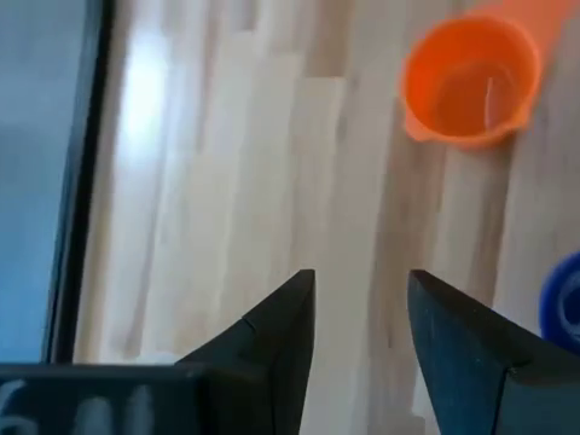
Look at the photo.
Input: Quick one: depth of the surface at (x=247, y=259)?
Output: 349 millimetres
Input: Would the surface at (x=202, y=160) be farther from the viewpoint than the surface at (x=557, y=117)? Write 1 for yes and 0 for no.
Output: 1
Input: Depth comparison between the surface at (x=498, y=307) and the surface at (x=378, y=354): which is farther?
Output: the surface at (x=378, y=354)
Input: How far would I have to move to get from the surface at (x=247, y=259) to the surface at (x=202, y=160) in a straight line?
Output: 105 millimetres
Input: Who's closer to the camera, the surface at (x=132, y=74) or the surface at (x=366, y=168)?
Output: the surface at (x=366, y=168)
